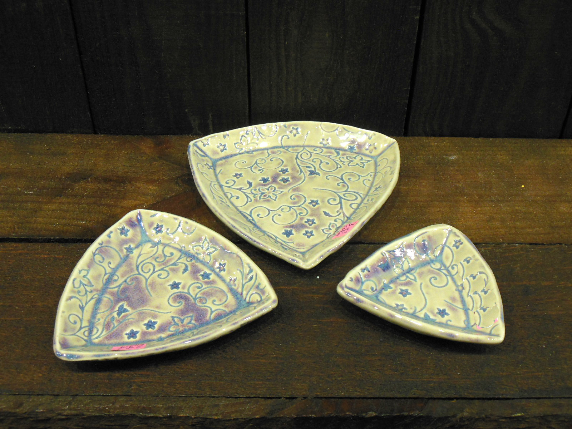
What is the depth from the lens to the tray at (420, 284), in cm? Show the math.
Opposite edges: (348, 272), (504, 335)
True size parallel to the image plane ≈ 11.9 cm
Size in the image = sqrt((504 - 348)^2 + (335 - 272)^2) = 168 px
Focal length ≈ 710 px
Depth = focal length * true size / size in the image = 710 * 11.9 / 168 = 50.3 cm
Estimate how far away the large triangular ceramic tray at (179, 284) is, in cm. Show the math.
Opposite edges: (54, 335), (276, 294)
True size parallel to the image plane ≈ 16.0 cm
Size in the image = sqrt((276 - 54)^2 + (335 - 294)^2) = 226 px
Depth = focal length * true size / size in the image = 710 * 16.0 / 226 = 50.3 cm
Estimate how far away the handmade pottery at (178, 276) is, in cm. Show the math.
Opposite edges: (55, 321), (277, 297)
True size parallel to the image plane ≈ 15.8 cm
Size in the image = sqrt((277 - 55)^2 + (321 - 297)^2) = 223 px
Depth = focal length * true size / size in the image = 710 * 15.8 / 223 = 50.3 cm
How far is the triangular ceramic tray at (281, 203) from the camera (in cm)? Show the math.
Opposite edges: (190, 167), (399, 167)
True size parallel to the image plane ≈ 17.0 cm
Size in the image = 399 - 190 = 209 px
Depth = focal length * true size / size in the image = 710 * 17.0 / 209 = 57.8 cm
